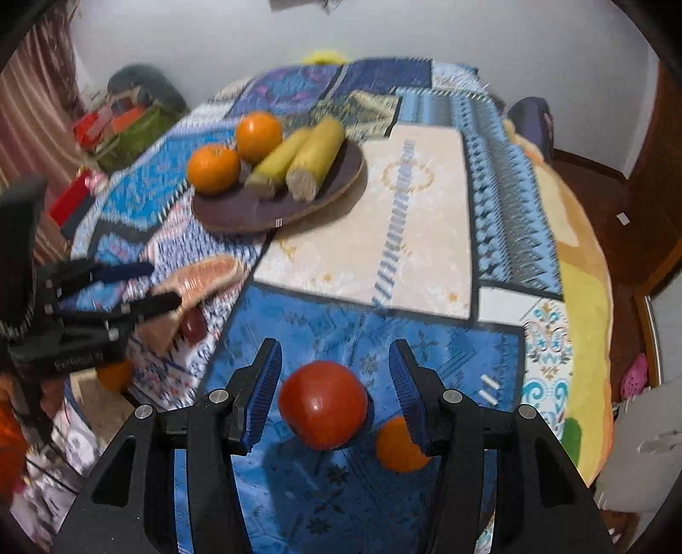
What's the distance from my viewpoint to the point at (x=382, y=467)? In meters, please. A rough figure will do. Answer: That's 0.12 meters.
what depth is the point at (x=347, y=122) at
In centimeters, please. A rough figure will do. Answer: 35 centimeters.
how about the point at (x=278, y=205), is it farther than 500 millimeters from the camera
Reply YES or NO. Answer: NO
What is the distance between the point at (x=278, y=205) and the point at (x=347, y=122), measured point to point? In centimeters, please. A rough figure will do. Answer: About 21 centimeters, straight-line.
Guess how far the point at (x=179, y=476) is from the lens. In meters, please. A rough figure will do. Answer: The camera is 0.12 meters from the point at (x=179, y=476).
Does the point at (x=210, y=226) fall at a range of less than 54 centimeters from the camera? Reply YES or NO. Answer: YES
